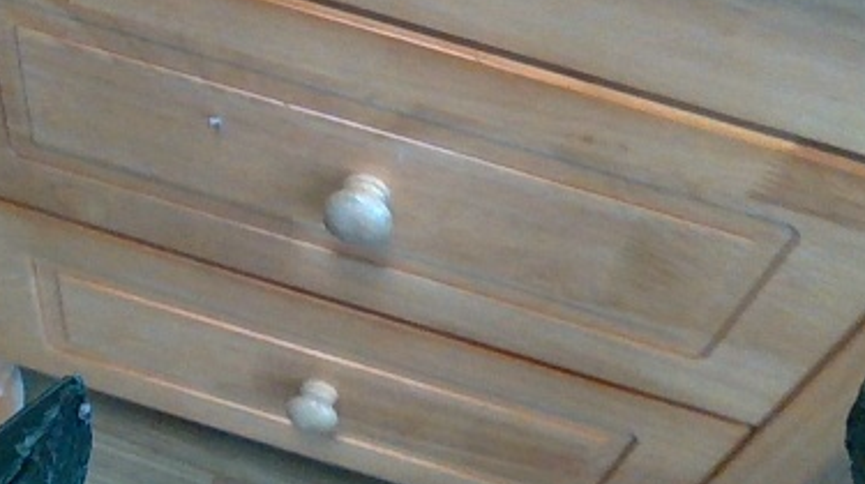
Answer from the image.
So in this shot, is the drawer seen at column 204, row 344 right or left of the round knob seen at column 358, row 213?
Left.

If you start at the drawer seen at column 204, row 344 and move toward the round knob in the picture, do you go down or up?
Up.

